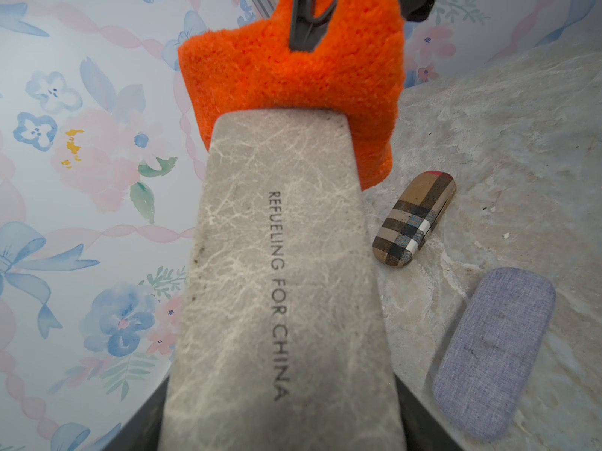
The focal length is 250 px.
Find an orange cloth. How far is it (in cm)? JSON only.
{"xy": [278, 70], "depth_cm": 11.0}
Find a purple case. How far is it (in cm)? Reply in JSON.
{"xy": [493, 363], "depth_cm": 23.6}
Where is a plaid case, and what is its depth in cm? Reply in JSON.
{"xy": [415, 218], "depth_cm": 36.9}
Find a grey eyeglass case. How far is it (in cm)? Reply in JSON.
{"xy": [278, 273], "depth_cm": 8.8}
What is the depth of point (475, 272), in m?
0.317
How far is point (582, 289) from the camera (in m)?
0.251
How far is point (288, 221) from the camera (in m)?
0.098
